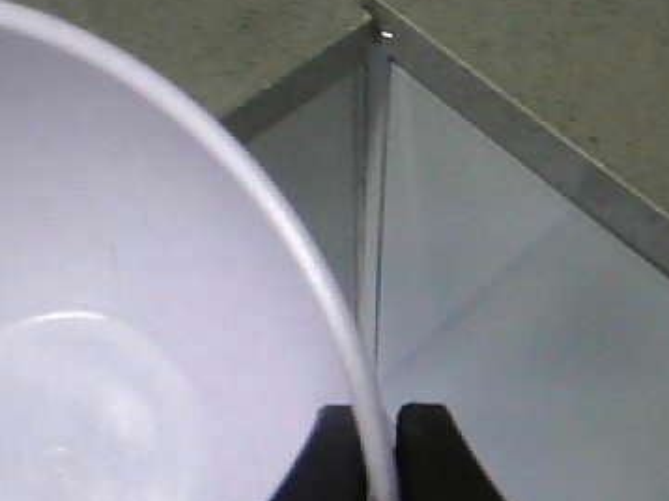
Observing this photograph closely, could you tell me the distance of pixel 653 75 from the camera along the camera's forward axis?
21.42 inches

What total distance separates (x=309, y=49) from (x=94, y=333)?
423mm

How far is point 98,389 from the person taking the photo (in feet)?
0.592

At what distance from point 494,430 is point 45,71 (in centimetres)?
73.7

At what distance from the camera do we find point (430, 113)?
1.914 ft

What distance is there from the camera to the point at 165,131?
0.142m

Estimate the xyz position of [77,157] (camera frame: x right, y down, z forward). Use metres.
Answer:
(-0.042, -0.015, 0.155)

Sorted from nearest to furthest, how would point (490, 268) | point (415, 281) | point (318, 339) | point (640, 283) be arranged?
point (318, 339) < point (640, 283) < point (490, 268) < point (415, 281)

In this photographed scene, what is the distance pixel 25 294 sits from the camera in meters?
0.182

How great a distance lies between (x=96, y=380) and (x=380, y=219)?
1.816ft

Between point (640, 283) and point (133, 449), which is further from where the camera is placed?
point (640, 283)

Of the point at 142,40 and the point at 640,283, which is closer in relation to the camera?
the point at 640,283

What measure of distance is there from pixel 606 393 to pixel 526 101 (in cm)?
22.0

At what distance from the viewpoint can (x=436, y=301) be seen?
747 mm

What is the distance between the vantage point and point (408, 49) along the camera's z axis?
0.583m

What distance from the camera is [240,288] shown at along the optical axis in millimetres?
150

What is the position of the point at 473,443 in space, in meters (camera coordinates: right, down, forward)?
(0.131, 0.183, 0.871)

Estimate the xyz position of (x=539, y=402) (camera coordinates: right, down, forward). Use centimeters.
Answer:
(16.0, 11.9, 72.0)

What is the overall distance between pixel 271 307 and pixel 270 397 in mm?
16

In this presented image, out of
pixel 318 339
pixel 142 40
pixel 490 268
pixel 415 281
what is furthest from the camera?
pixel 415 281

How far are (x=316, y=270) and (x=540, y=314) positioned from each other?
21.08 inches

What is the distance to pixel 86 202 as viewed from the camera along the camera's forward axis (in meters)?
0.162

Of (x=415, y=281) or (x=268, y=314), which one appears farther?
(x=415, y=281)
